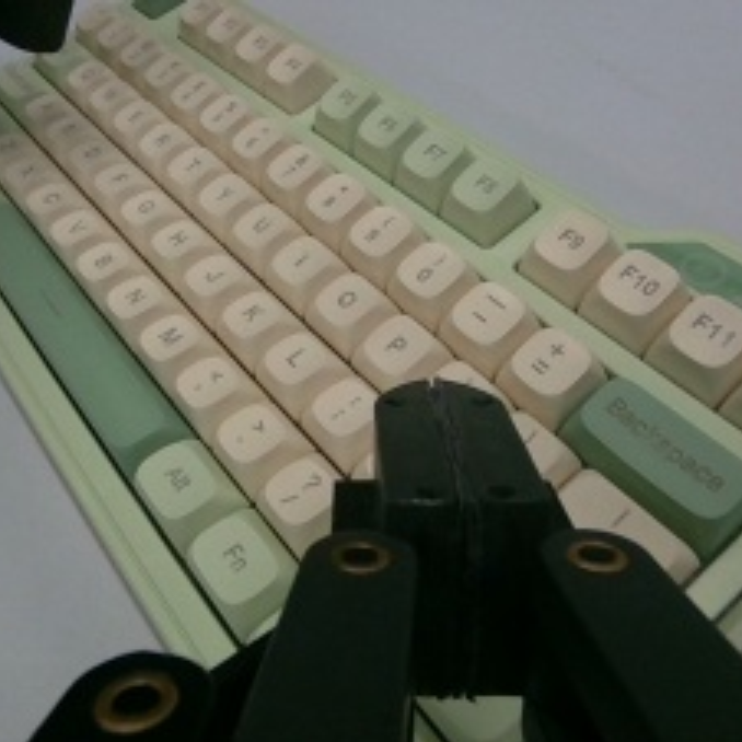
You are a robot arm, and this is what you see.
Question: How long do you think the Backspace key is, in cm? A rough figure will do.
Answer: 4cm.

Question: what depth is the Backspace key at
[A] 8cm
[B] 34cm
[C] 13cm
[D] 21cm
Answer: [C]

